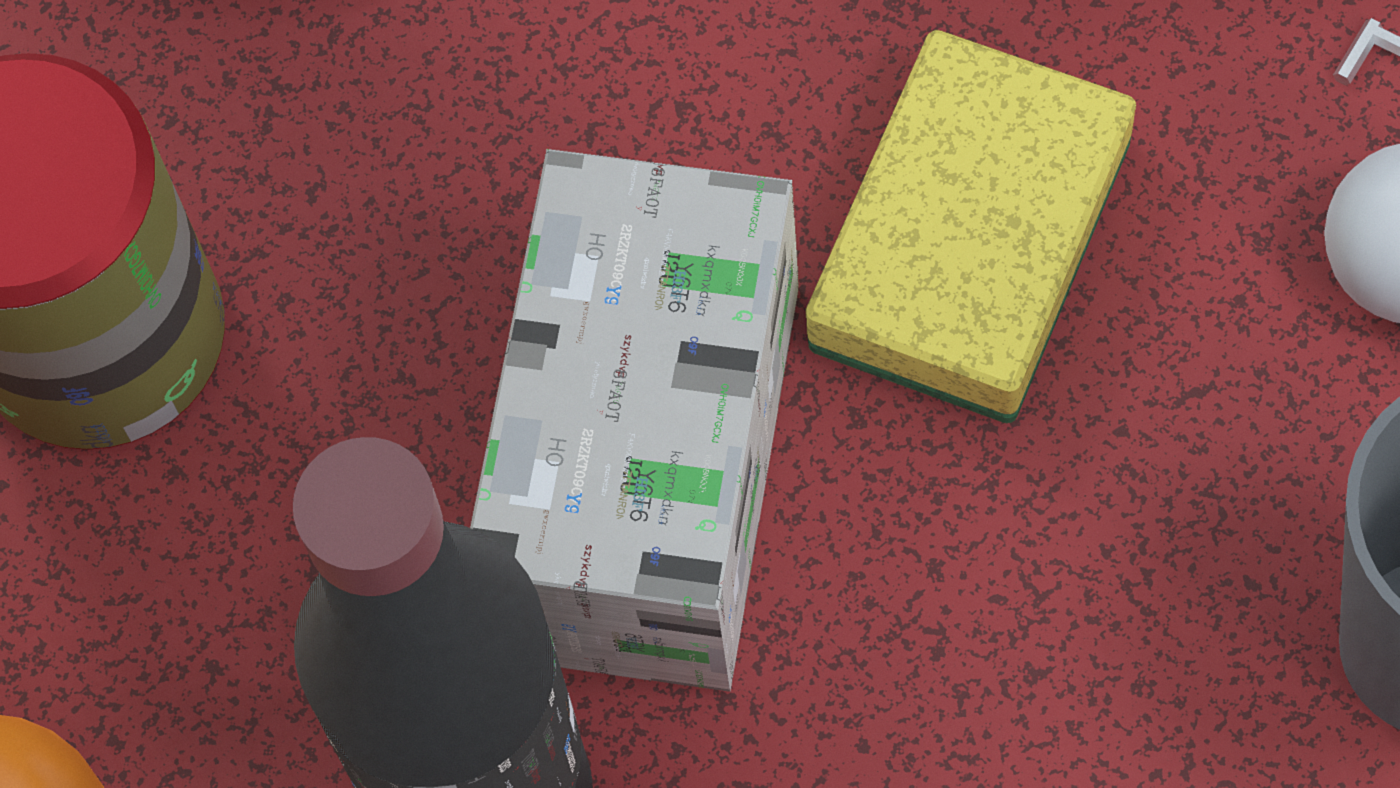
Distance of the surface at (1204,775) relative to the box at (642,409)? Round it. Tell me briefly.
Roughly 7 in.
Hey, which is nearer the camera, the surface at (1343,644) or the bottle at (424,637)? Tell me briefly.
The bottle at (424,637) is in front.
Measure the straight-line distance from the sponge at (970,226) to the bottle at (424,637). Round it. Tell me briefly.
Best guess: 10 in.
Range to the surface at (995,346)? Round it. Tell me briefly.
Roughly 37 in.
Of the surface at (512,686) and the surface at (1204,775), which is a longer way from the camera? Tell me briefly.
The surface at (1204,775), it's more distant.
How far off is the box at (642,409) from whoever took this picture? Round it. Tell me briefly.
35 in, roughly.
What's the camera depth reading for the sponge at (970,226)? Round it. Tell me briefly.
Approximately 38 in.
